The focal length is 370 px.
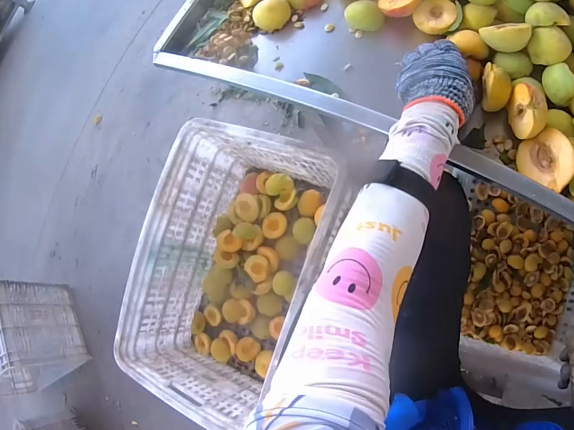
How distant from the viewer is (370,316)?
0.230 meters

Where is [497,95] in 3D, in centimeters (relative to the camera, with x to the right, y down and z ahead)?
(23.2, -14.4, 35.0)

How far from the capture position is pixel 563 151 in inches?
12.09

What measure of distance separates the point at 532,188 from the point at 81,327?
1.324 m

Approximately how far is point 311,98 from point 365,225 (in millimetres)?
220

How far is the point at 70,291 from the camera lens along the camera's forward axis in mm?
1123

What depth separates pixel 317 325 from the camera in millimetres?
226

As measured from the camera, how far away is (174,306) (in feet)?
2.725

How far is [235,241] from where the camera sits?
85.3cm

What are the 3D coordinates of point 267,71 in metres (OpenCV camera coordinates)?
(-0.035, -0.211, 0.507)

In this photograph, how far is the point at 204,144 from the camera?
2.496ft

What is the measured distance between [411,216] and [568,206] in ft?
0.644

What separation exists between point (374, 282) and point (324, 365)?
0.229 ft

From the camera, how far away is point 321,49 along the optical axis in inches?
19.29

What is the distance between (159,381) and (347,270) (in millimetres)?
589

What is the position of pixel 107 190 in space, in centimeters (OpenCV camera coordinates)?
(-62.6, -9.8, 115.4)

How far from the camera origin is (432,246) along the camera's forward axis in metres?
0.370
